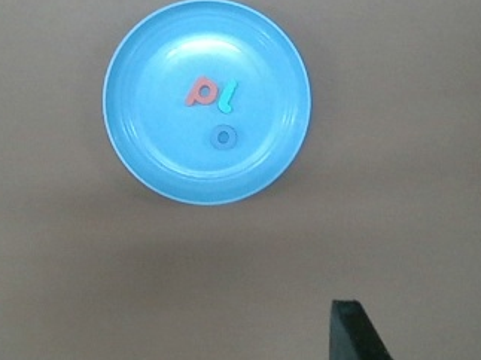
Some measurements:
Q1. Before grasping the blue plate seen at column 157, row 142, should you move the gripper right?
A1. nope

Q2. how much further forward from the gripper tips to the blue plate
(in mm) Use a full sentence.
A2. In the gripper's forward direction, the gap from the tips to the blue plate measures 404 millimeters.

